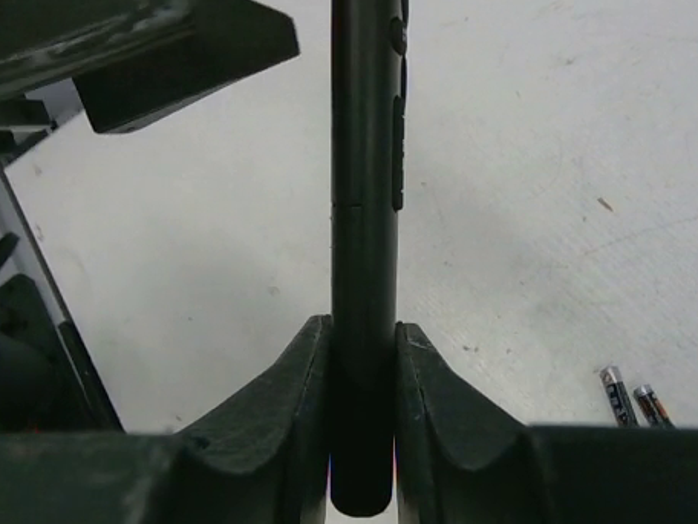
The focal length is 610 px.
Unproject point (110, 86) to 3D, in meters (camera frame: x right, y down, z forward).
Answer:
(-0.077, -0.057, 0.198)

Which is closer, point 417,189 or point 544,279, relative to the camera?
point 544,279

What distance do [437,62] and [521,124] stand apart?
94mm

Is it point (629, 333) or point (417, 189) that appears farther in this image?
point (417, 189)

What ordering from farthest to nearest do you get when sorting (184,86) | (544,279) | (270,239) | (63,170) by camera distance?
(63,170) > (270,239) > (544,279) > (184,86)

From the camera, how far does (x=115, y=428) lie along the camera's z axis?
420mm

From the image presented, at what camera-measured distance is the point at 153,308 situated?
0.453 metres

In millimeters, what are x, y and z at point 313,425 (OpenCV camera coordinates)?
(-6, 29, 106)

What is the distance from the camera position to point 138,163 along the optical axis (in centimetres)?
52.3

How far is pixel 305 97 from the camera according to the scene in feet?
1.642

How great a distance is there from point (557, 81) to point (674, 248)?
153mm

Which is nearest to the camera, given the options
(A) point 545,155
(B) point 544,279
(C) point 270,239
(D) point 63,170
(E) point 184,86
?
(E) point 184,86

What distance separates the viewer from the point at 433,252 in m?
0.407

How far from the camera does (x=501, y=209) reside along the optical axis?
0.406 meters

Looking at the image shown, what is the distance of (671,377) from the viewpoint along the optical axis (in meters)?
0.331

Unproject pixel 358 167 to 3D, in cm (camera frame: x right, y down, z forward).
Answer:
(0.2, -1.7, 10.9)

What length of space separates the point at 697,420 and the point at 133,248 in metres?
0.407

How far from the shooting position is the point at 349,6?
105 mm

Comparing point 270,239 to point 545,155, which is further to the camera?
point 270,239

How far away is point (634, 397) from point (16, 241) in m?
0.487

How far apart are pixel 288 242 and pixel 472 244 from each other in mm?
133

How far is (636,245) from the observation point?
368 millimetres

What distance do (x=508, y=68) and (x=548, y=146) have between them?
0.079 metres
